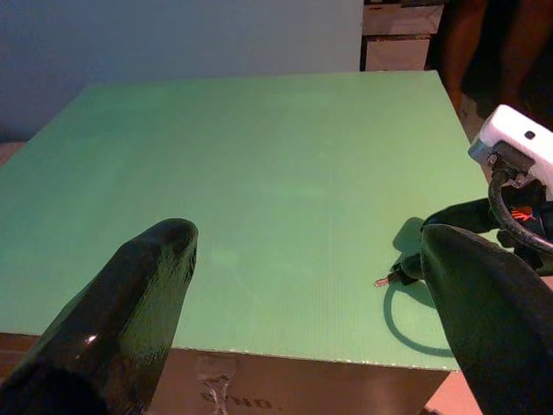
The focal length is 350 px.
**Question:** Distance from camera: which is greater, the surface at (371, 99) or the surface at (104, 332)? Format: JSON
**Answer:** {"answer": "surface at (371, 99)"}

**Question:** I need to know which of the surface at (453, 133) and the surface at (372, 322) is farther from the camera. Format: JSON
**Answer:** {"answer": "surface at (453, 133)"}

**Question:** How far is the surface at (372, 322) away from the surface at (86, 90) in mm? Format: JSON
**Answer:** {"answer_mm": 582}

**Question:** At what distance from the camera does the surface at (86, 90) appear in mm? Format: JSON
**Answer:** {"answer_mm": 580}

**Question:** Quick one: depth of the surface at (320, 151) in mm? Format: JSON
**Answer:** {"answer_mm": 425}

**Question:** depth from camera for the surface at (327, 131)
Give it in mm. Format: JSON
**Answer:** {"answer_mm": 453}

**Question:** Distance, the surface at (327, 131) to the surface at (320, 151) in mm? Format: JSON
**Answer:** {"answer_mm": 44}

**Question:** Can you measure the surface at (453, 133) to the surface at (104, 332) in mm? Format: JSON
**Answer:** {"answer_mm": 467}

